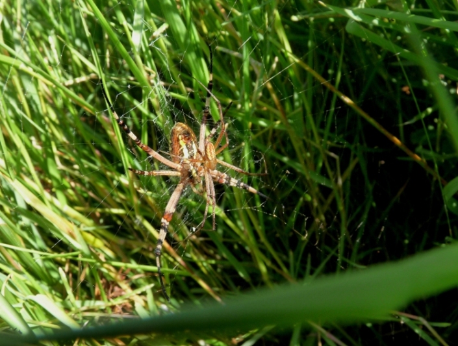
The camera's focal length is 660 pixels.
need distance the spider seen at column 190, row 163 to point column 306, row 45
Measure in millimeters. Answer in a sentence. Taking depth into account, the spider seen at column 190, row 163 and point column 306, row 45 are 39 mm apart.
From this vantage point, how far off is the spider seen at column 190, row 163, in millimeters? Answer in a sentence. The spider seen at column 190, row 163 lies at roughly 159 mm from the camera.
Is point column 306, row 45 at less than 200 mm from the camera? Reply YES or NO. YES
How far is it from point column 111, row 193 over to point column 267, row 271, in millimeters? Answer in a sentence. Point column 111, row 193 and point column 267, row 271 sit about 40 mm from each other.
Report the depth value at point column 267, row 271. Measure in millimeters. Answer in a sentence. Along the camera's viewing axis, point column 267, row 271 is 150 mm out.
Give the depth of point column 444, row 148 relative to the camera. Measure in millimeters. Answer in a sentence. The scene depth at point column 444, row 148 is 142 mm.
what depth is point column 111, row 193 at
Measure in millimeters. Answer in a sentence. Point column 111, row 193 lies at roughly 152 mm from the camera.
